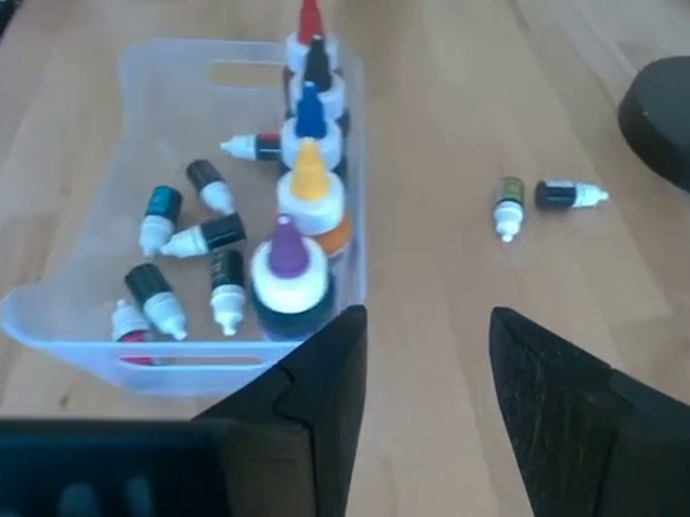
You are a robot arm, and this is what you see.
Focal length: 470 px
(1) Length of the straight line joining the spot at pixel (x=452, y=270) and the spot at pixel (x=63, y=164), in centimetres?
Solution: 27.7cm
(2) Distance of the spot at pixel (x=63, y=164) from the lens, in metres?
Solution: 0.340m
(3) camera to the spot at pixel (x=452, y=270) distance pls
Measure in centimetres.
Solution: 28.8cm
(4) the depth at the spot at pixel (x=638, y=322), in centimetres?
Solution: 26.7cm
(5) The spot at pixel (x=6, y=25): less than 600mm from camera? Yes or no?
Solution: yes
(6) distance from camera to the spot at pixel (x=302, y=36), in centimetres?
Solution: 24.8cm
